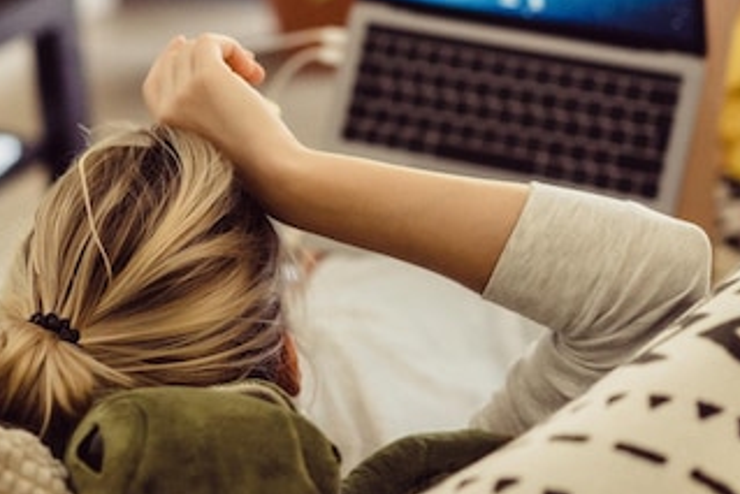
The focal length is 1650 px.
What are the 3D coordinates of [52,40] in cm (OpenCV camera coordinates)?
(-45, -29, 233)

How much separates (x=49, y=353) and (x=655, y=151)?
0.84 meters

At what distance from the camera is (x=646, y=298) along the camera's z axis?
43.2 inches

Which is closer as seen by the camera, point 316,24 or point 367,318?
point 367,318

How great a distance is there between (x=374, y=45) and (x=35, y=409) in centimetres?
89

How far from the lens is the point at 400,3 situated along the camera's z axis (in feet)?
5.59

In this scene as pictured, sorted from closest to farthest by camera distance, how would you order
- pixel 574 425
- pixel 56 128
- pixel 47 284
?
pixel 574 425 < pixel 47 284 < pixel 56 128

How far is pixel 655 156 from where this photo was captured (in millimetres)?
1601

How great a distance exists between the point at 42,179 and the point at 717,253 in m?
1.31

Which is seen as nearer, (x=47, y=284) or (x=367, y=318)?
(x=47, y=284)

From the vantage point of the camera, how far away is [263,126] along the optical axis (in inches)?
43.1

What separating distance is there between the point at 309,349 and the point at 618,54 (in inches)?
18.4

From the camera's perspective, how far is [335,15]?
2.79m

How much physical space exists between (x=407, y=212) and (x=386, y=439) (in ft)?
1.18

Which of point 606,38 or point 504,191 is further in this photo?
point 606,38

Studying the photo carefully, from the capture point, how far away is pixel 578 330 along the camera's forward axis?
3.70ft

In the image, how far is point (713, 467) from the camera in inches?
29.9

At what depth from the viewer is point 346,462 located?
1.38 metres

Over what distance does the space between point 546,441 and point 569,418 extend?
3 cm

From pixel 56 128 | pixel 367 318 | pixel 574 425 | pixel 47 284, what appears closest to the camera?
pixel 574 425

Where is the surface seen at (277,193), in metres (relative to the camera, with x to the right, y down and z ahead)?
(-0.06, -0.04, 1.08)

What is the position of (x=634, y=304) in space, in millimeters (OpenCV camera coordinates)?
(175, 38, 1100)

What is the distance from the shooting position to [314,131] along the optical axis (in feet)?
8.78
